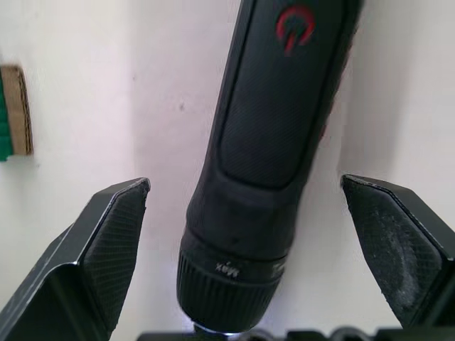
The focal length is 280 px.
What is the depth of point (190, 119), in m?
0.115
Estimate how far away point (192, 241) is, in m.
0.097
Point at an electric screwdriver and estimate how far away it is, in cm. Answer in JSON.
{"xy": [291, 44], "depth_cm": 7.6}
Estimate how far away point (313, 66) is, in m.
0.077
